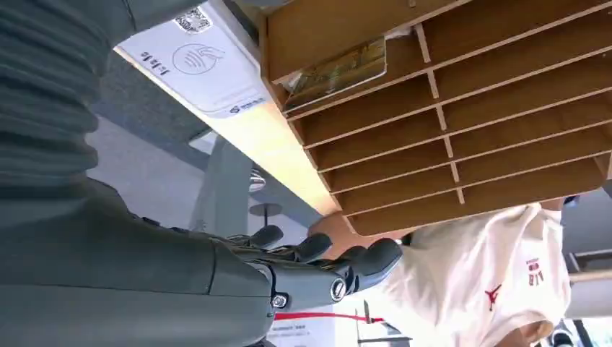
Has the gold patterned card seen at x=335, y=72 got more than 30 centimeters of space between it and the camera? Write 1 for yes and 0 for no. 0
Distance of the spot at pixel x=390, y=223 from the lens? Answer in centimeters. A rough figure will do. 28 centimeters
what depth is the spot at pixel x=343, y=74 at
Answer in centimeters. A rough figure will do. 16 centimeters
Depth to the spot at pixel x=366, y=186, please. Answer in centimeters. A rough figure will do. 28 centimeters
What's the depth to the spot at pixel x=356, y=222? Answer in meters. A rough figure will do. 0.30 meters
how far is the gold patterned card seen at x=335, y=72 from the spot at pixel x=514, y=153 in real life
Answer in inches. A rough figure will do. 6 inches
